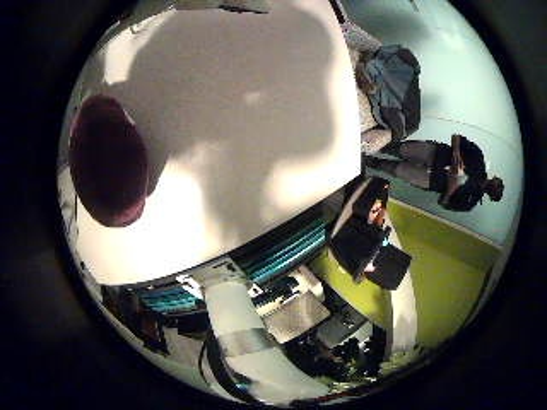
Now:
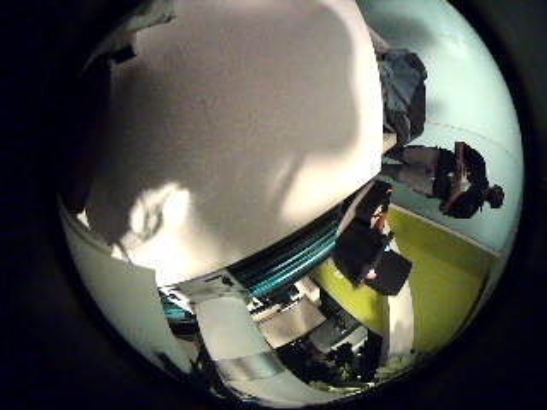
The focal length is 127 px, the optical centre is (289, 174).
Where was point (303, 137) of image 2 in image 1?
[279, 154]
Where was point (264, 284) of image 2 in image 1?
[263, 271]
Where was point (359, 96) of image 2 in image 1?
[332, 110]
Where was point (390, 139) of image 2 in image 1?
[385, 135]
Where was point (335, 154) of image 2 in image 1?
[309, 163]
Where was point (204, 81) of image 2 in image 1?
[205, 125]
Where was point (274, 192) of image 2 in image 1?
[260, 194]
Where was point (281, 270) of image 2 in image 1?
[276, 259]
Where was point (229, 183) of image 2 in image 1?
[229, 190]
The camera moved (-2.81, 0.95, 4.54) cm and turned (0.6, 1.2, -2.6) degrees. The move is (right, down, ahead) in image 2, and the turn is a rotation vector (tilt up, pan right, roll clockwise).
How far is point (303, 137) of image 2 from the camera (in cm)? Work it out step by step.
Match in image 1: (279, 154)
Lens distortion: small
Corrected for the turn = (279, 154) rotated by (-0.6, -1.2, 2.6) degrees = (277, 155)
Disparity in x = 277 - 303 = -26 px
Pixels from centre = 277 - 289 = -12 px
Depth = (focal length · move right - pixels from centre · move ahead) / disparity = (127 · (-2.81) - (-12) · 4.54) / (-26) = (-356.87 - (-54.48)) / (-26) = -302.39 / (-26) = 11.6 cm
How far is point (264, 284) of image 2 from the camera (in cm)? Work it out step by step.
Match in image 1: (263, 271)
Lens distortion: too large to triangulate
Depth ≈ 20.3 cm
